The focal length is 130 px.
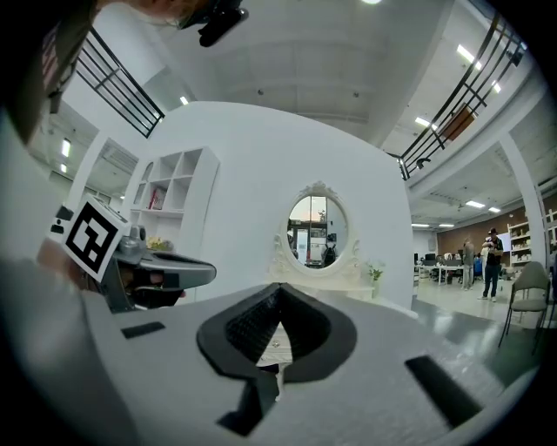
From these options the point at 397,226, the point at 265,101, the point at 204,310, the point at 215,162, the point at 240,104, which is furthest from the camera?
the point at 265,101

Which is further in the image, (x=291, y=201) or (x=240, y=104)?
(x=240, y=104)

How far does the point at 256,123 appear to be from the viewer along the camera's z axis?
4.470 ft

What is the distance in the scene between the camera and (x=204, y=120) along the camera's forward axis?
61.27 inches

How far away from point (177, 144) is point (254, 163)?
143.2cm

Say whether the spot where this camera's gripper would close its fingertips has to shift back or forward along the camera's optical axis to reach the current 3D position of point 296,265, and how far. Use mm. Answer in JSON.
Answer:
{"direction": "forward", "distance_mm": 786}

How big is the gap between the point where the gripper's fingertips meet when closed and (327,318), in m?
0.06

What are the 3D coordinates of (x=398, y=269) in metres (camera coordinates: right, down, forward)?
(0.933, 0.404, 0.796)

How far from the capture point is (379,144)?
3.81m

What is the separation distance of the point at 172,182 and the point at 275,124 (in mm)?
1250

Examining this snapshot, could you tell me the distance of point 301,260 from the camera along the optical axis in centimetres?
93.3

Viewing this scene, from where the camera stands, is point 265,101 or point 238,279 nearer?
point 238,279

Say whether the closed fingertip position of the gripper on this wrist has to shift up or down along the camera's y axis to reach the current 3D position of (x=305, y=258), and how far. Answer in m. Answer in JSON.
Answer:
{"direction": "down", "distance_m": 0.239}

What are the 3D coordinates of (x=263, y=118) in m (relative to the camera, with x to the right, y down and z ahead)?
(-0.218, -1.244, 1.374)

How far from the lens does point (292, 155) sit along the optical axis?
1.16 metres

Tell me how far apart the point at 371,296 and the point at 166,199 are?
1771 mm

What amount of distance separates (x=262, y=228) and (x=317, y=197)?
51.4cm

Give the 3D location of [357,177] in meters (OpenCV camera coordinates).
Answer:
(0.675, -0.368, 1.035)

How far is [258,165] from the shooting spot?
3.890 ft

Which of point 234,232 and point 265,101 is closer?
point 234,232

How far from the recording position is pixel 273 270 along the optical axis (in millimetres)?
903

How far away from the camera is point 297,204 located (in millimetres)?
1037

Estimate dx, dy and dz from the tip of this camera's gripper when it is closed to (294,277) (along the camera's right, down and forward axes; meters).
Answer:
(0.103, 0.361, 0.769)

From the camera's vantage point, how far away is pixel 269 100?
3.71m

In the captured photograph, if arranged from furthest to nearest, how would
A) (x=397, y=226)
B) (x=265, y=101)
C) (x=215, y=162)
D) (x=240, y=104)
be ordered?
1. (x=265, y=101)
2. (x=240, y=104)
3. (x=215, y=162)
4. (x=397, y=226)

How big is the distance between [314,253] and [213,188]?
1.11 metres

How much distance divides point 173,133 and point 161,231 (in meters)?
1.74
